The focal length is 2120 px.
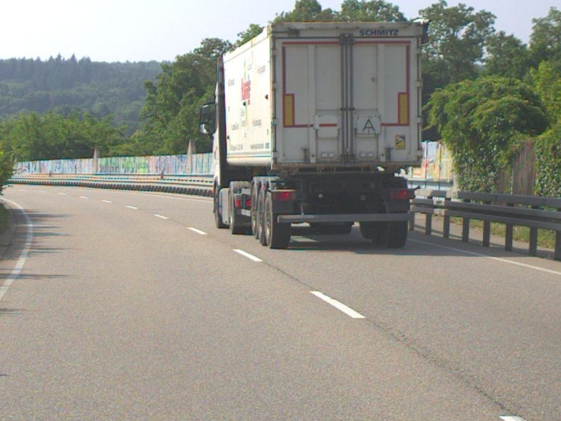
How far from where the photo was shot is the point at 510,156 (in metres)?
52.8

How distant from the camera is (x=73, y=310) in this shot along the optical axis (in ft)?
70.3

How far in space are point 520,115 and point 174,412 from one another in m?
39.1

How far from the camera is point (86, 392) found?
45.9ft

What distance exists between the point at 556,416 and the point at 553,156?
36.7 metres

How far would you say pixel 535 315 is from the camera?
20.6 metres

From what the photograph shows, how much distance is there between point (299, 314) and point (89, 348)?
12.7 ft

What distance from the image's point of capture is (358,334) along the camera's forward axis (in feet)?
60.2

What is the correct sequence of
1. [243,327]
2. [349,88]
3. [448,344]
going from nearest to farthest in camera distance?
[448,344] → [243,327] → [349,88]

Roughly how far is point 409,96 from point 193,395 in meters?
21.2

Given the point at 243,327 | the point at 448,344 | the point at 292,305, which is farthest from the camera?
the point at 292,305

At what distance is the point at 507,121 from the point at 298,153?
1785 cm

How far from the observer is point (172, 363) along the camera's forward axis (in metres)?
15.9

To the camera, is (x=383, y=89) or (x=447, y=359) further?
(x=383, y=89)

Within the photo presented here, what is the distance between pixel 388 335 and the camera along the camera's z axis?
60.2 feet

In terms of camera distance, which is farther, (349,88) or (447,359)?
(349,88)

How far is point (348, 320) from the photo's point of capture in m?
20.0

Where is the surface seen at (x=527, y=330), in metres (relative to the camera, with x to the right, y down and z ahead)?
(2.18, 1.05, 18.87)

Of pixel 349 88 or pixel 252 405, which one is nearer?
pixel 252 405

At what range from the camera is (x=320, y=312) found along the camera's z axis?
2098 cm

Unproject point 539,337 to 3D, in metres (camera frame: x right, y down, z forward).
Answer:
(2.19, 1.07, 18.12)

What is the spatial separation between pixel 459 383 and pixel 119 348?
3.80m

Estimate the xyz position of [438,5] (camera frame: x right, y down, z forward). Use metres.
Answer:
(2.59, -3.32, 34.69)
